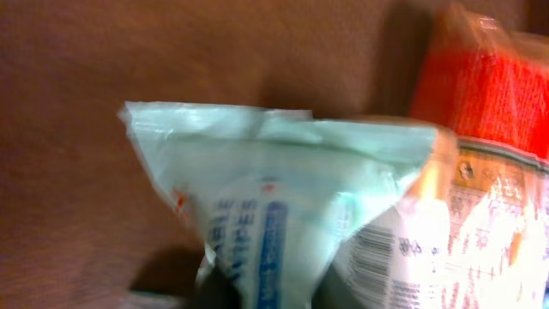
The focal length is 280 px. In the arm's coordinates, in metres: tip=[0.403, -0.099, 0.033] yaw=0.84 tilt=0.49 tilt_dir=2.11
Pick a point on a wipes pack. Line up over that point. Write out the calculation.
Wipes pack: at (274, 189)
Spot straight below the gripper: (272, 253)
Offset right in the picture ≈ -0.002 m
Offset up in the picture ≈ 0.023 m
Picture right, in the arm's axes = (cos(yaw), sin(yaw)) = (cos(0.84), sin(0.84)) = (0.667, 0.745)
Picture up, in the arm's axes = (-sin(yaw), cos(yaw)) = (-0.745, 0.667)
Move = offset right · picture right + offset up · picture up = -0.002 · (0.667, 0.745) + 0.023 · (-0.745, 0.667) = (-0.018, 0.014) m
New position = tip + move = (0.403, -0.099) + (-0.018, 0.014) = (0.385, -0.085) m
Distance to move = √((-0.018)² + 0.014²) = 0.023 m
Lined up before the move (within 0.02 m)? 0.023 ≥ 0.02, so no
